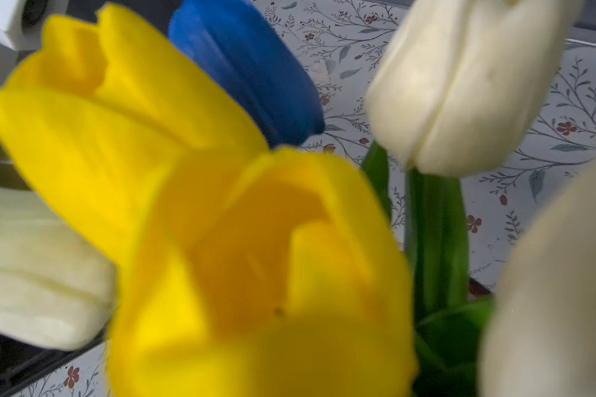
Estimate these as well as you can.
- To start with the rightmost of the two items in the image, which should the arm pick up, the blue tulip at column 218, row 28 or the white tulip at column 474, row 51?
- The white tulip.
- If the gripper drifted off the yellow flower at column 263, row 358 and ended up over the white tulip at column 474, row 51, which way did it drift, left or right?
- Right.
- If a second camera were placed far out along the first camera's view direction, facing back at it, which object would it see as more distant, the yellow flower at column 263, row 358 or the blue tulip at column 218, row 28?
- The yellow flower.
